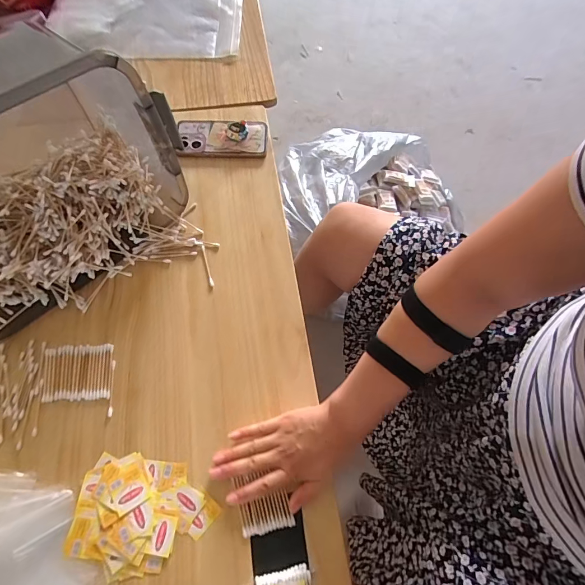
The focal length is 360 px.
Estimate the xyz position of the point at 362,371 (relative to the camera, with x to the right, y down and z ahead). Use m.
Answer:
(0.078, 0.089, 0.400)

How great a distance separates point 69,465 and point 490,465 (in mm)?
509

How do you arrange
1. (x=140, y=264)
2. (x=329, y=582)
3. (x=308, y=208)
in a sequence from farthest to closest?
(x=308, y=208)
(x=140, y=264)
(x=329, y=582)

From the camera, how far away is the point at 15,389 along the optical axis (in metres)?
0.472

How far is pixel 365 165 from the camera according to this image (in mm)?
1026

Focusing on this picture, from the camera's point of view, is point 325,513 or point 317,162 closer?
point 325,513

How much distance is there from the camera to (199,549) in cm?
41.1

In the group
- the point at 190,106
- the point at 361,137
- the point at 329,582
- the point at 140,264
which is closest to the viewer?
the point at 329,582

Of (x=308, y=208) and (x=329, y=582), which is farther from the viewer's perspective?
(x=308, y=208)

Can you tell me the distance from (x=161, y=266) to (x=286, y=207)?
0.565 meters

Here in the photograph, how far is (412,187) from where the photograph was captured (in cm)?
108.2

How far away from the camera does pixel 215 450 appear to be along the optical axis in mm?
450

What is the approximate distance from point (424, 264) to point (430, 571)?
1.299ft

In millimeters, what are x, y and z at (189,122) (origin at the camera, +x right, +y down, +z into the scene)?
(-191, -315, 665)

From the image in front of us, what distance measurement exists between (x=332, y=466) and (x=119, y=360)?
312 millimetres

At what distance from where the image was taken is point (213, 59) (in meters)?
0.758

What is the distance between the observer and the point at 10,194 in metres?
0.508

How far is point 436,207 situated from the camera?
44.02 inches

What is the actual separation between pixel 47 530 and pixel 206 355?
0.833 feet

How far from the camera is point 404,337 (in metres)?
0.367

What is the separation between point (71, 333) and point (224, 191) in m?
0.322

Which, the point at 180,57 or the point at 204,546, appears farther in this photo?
the point at 180,57

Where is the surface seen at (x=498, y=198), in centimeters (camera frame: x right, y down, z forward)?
(73.2, -33.5, 126.9)
